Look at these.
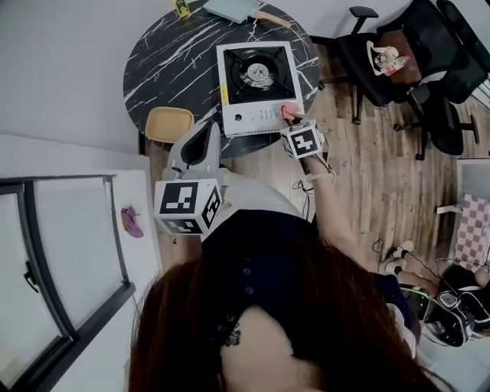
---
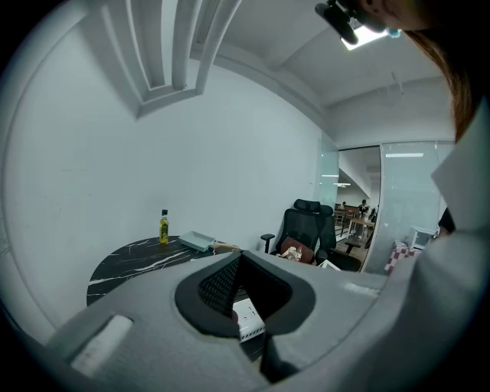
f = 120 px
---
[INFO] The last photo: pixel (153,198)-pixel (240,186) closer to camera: pixel (153,198)
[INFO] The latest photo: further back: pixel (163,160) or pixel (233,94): pixel (233,94)
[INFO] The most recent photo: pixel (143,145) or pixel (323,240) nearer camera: pixel (143,145)
